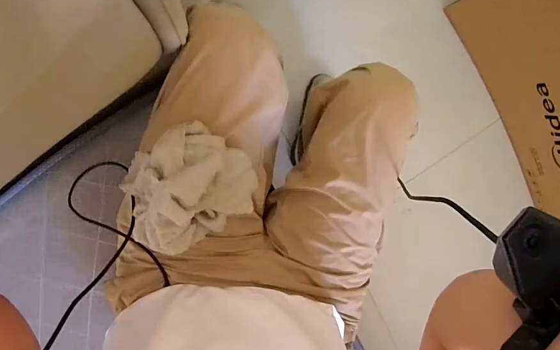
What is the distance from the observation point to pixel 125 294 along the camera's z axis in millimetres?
518

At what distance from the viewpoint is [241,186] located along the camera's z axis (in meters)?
0.519

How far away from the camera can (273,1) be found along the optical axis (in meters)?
1.035

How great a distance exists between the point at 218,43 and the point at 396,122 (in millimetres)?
270

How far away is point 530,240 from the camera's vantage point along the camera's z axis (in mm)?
117

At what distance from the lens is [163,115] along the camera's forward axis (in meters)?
0.521

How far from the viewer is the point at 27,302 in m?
0.626

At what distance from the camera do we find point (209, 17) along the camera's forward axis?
0.497 m

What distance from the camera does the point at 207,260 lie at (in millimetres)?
534

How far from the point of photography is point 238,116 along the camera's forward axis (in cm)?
51.3

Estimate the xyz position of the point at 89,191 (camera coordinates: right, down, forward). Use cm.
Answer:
(-32.6, 2.4, 62.1)

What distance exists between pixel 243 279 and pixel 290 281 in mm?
70

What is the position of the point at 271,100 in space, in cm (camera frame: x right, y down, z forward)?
(-1.0, -10.4, 54.2)

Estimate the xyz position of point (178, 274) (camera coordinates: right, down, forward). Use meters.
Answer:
(-0.139, 0.139, 0.521)
